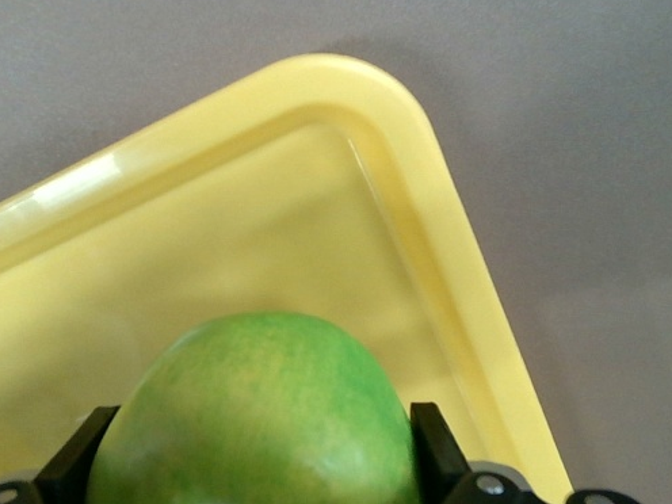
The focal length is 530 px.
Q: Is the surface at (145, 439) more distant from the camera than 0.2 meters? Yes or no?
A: No
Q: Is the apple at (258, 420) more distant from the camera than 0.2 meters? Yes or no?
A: No
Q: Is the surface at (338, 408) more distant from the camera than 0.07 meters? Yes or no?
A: Yes
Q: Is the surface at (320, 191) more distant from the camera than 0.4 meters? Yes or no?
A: No
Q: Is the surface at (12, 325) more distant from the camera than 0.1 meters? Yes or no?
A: Yes
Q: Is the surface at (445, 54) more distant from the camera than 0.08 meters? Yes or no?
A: Yes
